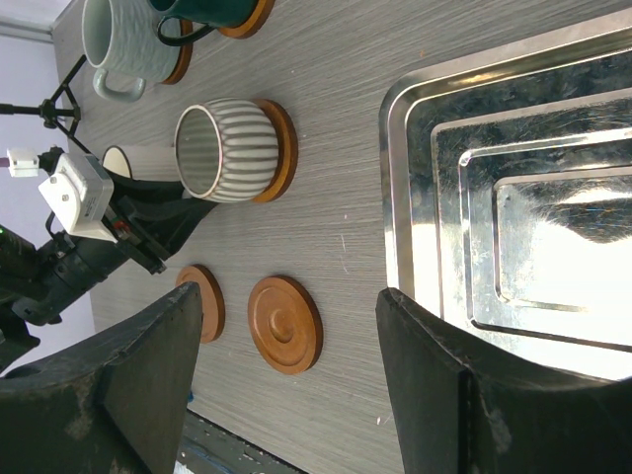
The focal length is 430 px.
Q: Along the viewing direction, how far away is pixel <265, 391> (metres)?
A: 0.51 metres.
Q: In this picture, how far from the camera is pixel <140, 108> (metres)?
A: 0.63 metres.
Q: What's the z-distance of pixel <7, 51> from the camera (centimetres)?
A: 84 centimetres.
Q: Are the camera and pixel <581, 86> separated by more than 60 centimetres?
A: Nope.
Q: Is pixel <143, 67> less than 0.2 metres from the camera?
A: Nope.
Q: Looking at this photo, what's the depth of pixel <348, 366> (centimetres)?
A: 42 centimetres.
